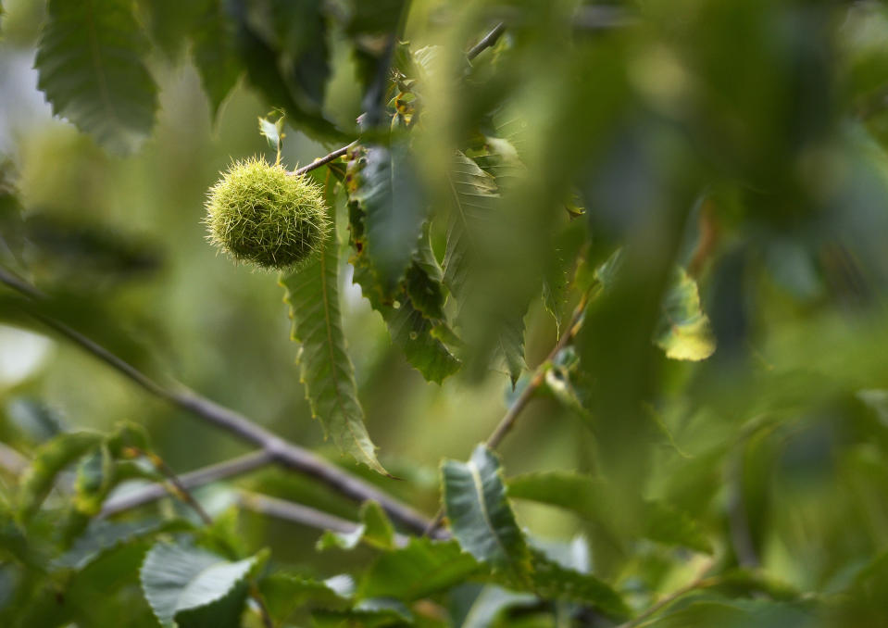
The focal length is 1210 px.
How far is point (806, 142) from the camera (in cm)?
34.8
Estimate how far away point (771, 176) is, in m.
0.348
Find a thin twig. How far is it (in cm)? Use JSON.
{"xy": [525, 395], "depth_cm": 64.0}
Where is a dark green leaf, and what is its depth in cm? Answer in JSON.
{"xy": [327, 353], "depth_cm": 55.3}
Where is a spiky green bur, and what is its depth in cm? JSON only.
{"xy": [266, 215], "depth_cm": 54.5}
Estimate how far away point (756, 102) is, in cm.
34.9
